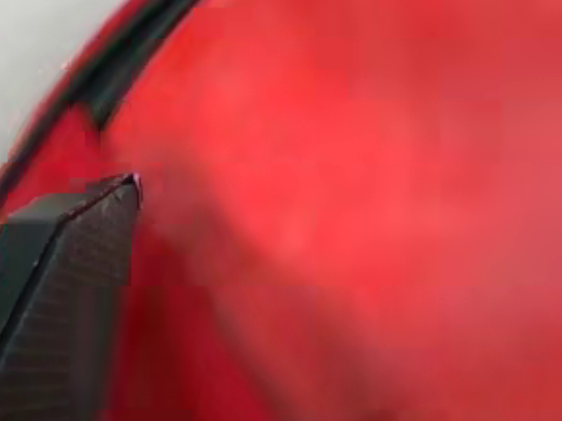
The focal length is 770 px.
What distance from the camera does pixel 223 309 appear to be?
0.104 metres

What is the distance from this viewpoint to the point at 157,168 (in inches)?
4.39

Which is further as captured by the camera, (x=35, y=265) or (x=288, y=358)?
(x=288, y=358)

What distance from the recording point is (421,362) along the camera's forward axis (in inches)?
3.84

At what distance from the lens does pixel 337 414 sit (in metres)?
0.097

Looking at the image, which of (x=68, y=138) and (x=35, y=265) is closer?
(x=35, y=265)

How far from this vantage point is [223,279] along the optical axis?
10.5 centimetres

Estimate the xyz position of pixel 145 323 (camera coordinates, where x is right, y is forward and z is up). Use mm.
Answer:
(-18, 104, -15)

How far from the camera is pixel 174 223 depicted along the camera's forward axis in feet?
0.356

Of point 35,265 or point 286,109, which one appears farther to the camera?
point 286,109

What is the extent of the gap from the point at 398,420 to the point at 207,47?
0.198ft

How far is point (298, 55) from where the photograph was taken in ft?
0.370

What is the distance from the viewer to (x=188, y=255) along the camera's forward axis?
0.107 meters

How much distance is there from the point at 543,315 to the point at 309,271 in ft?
0.101

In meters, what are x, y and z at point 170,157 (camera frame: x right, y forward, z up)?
(-0.016, 0.112, 0.008)

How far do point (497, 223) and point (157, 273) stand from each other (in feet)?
0.153

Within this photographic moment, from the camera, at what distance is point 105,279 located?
91mm

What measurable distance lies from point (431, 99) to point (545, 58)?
0.018 m

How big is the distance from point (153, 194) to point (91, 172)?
11mm

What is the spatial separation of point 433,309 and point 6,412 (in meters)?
0.055

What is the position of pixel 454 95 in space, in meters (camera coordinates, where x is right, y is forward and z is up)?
(0.025, 0.108, 0.017)
